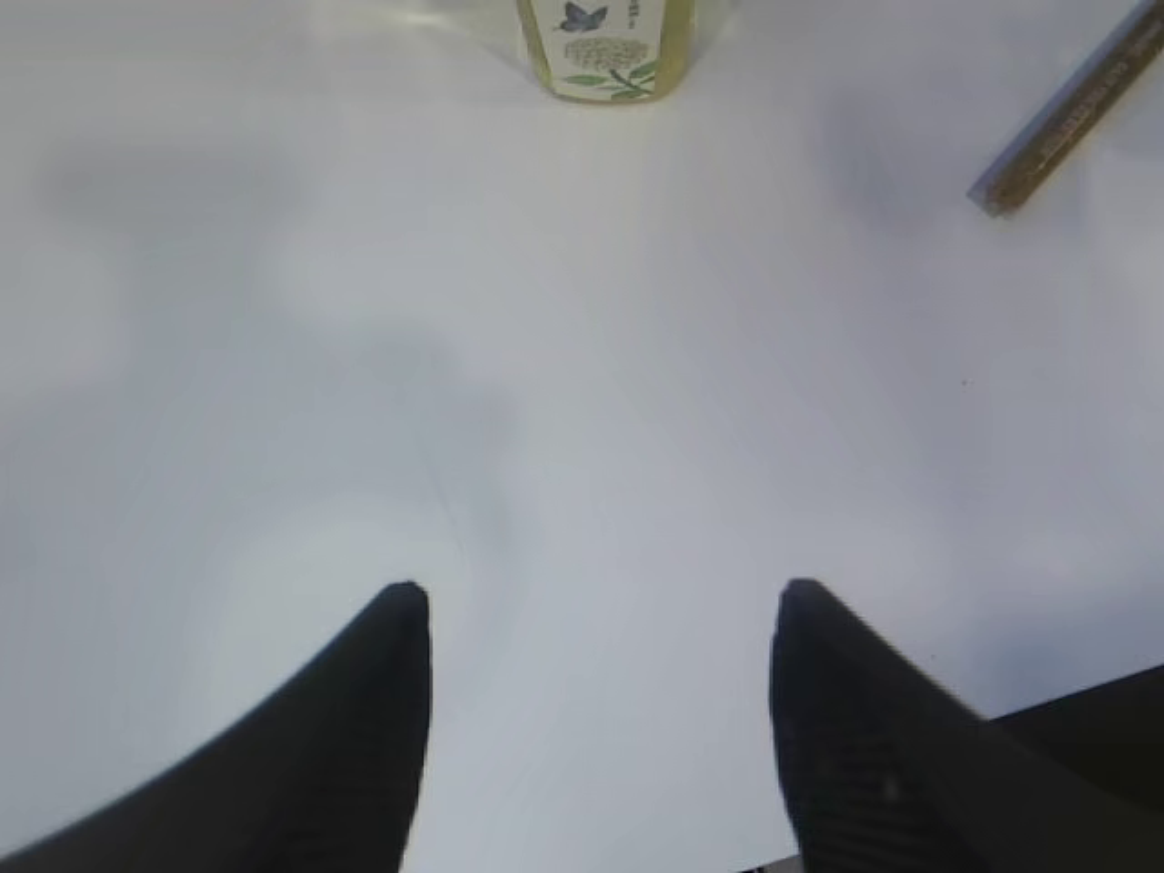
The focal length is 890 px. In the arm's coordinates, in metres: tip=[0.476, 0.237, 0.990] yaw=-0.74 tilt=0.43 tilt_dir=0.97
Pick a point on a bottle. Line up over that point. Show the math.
Bottle: pixel (595, 50)
Spot straight below the gripper: (628, 520)
Error right in the picture ≈ -0.010 m
Error up in the picture ≈ 0.161 m
Picture right, in the arm's axes = (cos(yaw), sin(yaw)) = (cos(-0.74), sin(-0.74)) = (0.738, -0.674)
Picture up, in the arm's axes = (-sin(yaw), cos(yaw)) = (0.674, 0.738)
Move = error right · picture right + error up · picture up = -0.010 · (0.738, -0.674) + 0.161 · (0.674, 0.738) = (0.101, 0.126) m
Goal = tip + move = (0.476, 0.237) + (0.101, 0.126) = (0.577, 0.363) m
Length of the move = √(0.101² + 0.126²) = 0.161 m
Lined up before the move (within 0.02 m)? 0.161 ≥ 0.02, so no
